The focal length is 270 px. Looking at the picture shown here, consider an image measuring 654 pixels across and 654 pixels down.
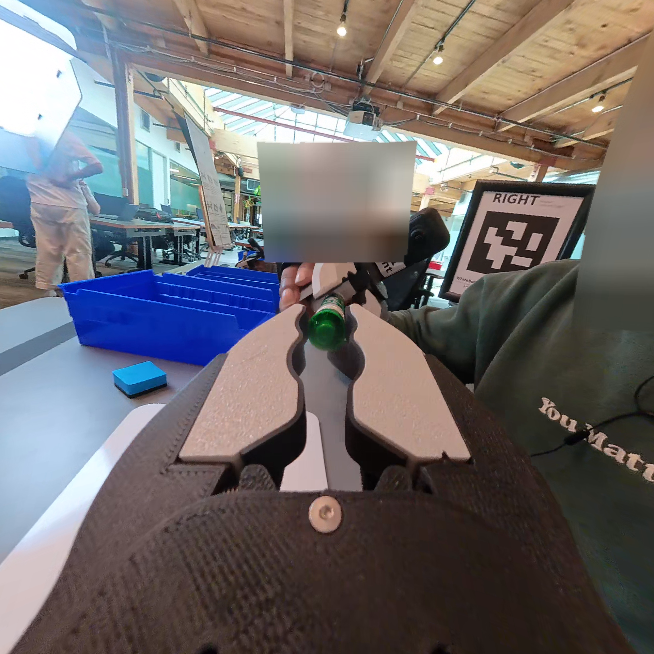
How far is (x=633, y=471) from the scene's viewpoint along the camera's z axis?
212 mm

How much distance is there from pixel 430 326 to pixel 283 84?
5424 mm

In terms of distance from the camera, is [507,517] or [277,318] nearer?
[507,517]

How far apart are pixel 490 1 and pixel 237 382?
14.838 feet

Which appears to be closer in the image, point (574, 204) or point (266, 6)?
point (574, 204)

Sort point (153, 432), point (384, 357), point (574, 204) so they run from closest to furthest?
point (153, 432)
point (384, 357)
point (574, 204)

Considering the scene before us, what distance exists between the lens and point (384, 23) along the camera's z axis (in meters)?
3.189

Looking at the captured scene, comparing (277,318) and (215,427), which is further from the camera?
(277,318)

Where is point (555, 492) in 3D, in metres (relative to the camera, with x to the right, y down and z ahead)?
(0.208, 0.151, 0.250)

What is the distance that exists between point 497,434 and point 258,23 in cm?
532.9

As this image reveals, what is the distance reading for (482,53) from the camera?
3.390m

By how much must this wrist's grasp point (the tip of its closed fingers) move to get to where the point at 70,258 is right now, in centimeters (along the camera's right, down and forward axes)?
(-221.8, -58.8, 223.0)

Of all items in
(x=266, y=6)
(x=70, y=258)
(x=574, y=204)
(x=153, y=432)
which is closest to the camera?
(x=153, y=432)

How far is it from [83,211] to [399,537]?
10.730ft

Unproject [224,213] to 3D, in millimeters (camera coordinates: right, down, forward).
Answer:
(-463, -513, 1242)

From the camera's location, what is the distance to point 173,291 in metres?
0.624

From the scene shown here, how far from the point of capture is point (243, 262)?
49.70 inches

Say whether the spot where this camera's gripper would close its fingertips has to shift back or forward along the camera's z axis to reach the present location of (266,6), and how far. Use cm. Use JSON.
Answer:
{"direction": "forward", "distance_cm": 311.0}

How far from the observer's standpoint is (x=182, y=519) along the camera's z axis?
0.161 feet

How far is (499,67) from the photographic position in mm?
3520

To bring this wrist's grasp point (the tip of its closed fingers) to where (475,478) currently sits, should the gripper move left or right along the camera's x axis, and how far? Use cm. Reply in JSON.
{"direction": "right", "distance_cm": 3.3}

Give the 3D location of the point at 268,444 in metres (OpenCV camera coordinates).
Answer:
(-0.014, 0.028, 0.066)

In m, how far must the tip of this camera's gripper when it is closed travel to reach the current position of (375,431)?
0.084

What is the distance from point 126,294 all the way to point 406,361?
24.91 inches

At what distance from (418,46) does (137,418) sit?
4973mm

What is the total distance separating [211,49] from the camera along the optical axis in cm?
406.2

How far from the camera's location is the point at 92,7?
328.5cm
